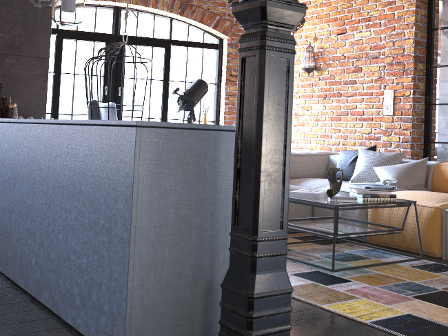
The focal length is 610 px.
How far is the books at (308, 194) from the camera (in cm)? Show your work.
Opposite edges: (289, 193), (327, 195)
Real size ≈ 26.3 cm
Size in the image = √((327 − 289)² + (195 − 193)²) = 38 px
Distance = focal length × real size / size in the image = 610 × 26.3 / 38 = 422.2 cm
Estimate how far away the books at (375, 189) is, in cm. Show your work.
Opposite edges: (350, 191), (396, 188)
Real size ≈ 31.1 cm
Size in the image = √((396 − 350)² + (191 − 188)²) = 46 px
Distance = focal length × real size / size in the image = 610 × 31.1 / 46 = 412.4 cm
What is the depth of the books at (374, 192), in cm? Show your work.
Opposite edges: (349, 191), (391, 193)
Real size ≈ 28.7 cm
Size in the image = √((391 − 349)² + (193 − 191)²) = 42 px
Distance = focal length × real size / size in the image = 610 × 28.7 / 42 = 416.8 cm
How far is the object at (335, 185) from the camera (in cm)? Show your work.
Opposite edges: (332, 167), (331, 199)
Real size ≈ 20.0 cm
Size in the image = √((332 − 331)² + (199 − 167)²) = 32 px
Distance = focal length × real size / size in the image = 610 × 20.0 / 32 = 381.2 cm
